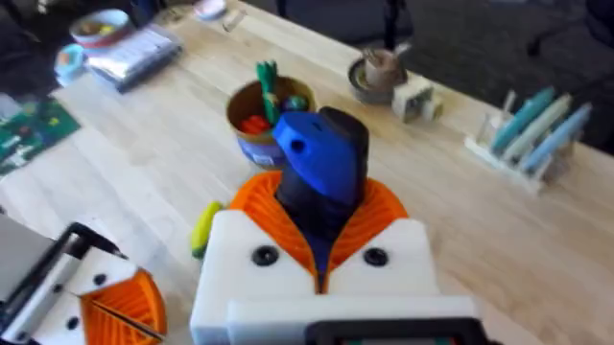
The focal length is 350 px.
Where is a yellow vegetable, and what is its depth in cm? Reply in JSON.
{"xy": [201, 231], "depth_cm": 49.3}
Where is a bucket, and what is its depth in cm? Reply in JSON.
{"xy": [263, 152], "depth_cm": 53.4}
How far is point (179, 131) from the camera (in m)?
0.68
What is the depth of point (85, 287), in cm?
29.8
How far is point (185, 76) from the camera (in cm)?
78.8
